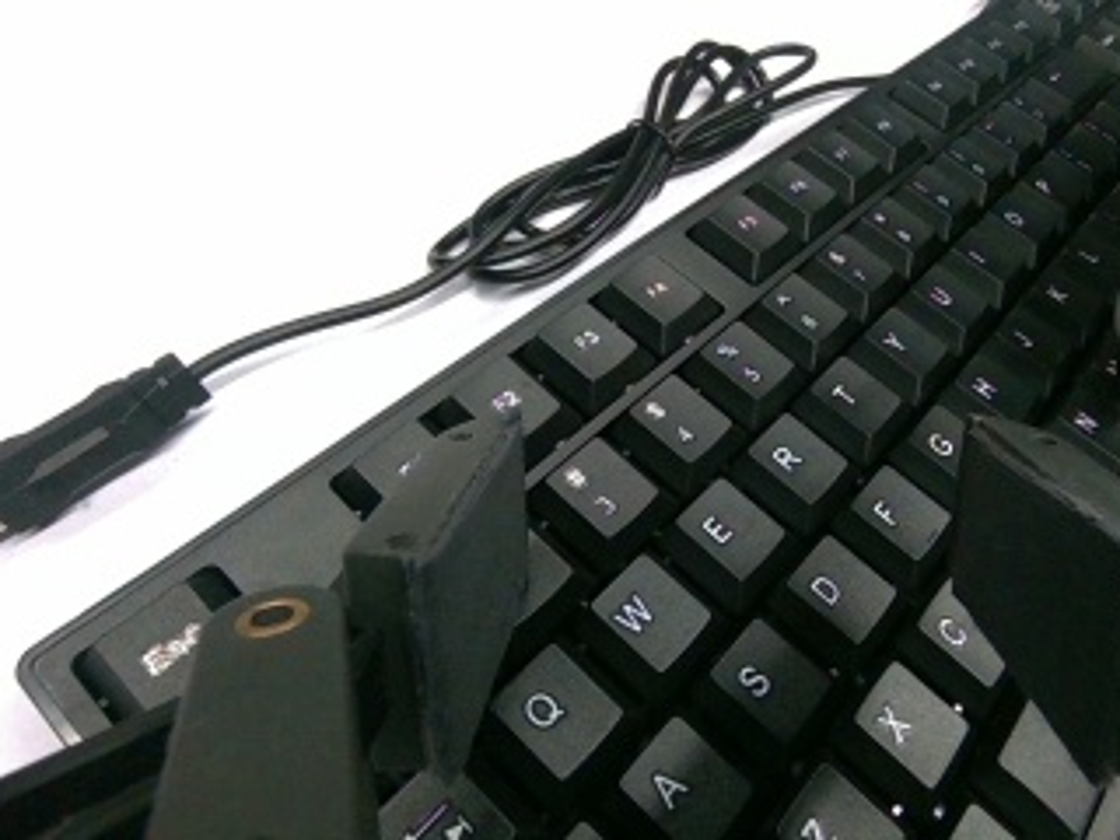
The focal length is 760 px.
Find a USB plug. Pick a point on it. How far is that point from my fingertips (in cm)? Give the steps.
Where the fingertips would meet: pixel (740, 470), depth ≈ 11.4 cm
USB plug: pixel (50, 463), depth ≈ 12.0 cm
Ahead = object depth - fingertip depth = 12.0 - 11.4 = 0.6 cm
Right of the fingertips ≈ -10.9 cm
Down from the fingertips ≈ -0.1 cm
Total distance = √(ahead² + right² + down²) = √(0.6² + (-10.9)² + (-0.1)²) = 10.9 cm
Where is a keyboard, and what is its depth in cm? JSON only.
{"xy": [754, 691], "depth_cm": 10.8}
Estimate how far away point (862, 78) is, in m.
0.233
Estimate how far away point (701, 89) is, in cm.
22.2
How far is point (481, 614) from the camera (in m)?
0.077
